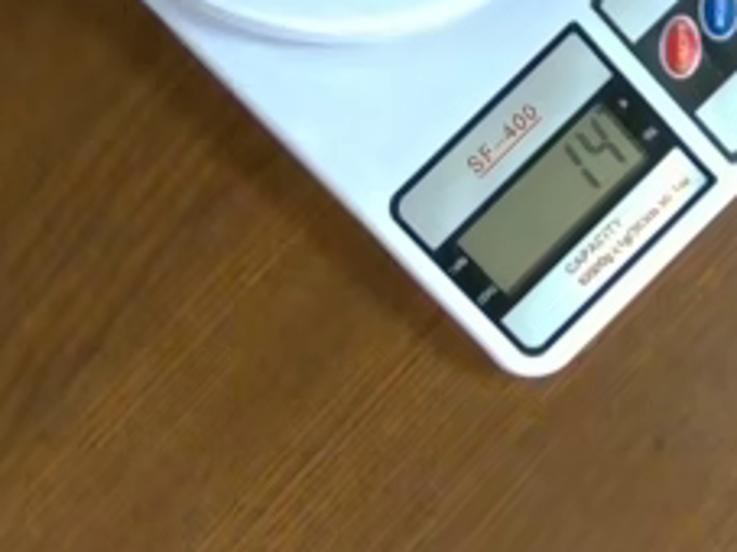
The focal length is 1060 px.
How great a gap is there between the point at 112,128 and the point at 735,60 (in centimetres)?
16.7

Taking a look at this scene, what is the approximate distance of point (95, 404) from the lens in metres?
0.289

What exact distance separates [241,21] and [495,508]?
0.142 meters

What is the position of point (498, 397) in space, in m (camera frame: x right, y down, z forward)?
(0.036, 0.033, 0.286)

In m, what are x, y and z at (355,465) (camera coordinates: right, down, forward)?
(-0.003, 0.052, 0.286)

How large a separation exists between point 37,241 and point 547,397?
144mm

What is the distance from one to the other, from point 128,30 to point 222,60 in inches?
1.64

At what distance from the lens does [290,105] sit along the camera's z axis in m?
0.267

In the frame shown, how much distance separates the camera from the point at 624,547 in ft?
0.928

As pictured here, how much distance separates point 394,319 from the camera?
288 mm

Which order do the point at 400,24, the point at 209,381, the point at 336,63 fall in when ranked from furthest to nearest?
the point at 209,381, the point at 336,63, the point at 400,24

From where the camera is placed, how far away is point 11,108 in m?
0.294

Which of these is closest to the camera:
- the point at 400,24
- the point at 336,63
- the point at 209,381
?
the point at 400,24

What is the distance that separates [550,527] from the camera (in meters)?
0.284

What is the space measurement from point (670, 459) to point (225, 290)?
0.427ft

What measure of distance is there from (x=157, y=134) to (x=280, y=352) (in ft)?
0.223

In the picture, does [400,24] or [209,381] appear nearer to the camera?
[400,24]

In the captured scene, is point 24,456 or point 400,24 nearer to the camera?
point 400,24

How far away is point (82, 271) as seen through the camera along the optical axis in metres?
0.291

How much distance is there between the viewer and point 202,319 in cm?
28.9

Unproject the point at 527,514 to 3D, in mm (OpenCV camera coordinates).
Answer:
(44, 65, 284)

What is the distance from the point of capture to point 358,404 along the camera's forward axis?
287mm
